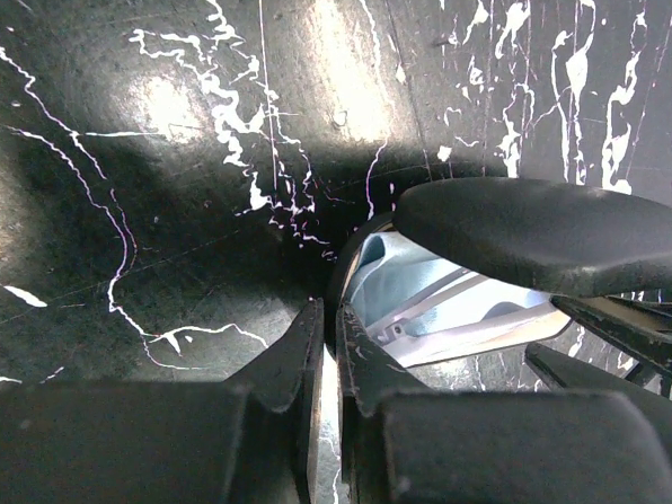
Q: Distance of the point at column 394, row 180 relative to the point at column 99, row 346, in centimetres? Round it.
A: Roughly 11 cm.
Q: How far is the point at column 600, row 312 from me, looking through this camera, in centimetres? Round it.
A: Roughly 15 cm.
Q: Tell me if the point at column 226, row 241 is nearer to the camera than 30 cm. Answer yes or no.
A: Yes.
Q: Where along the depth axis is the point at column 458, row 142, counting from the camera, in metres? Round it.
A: Roughly 0.17 m.
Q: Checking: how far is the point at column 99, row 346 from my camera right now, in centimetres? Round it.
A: Roughly 13 cm.
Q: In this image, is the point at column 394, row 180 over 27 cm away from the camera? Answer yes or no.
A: No.
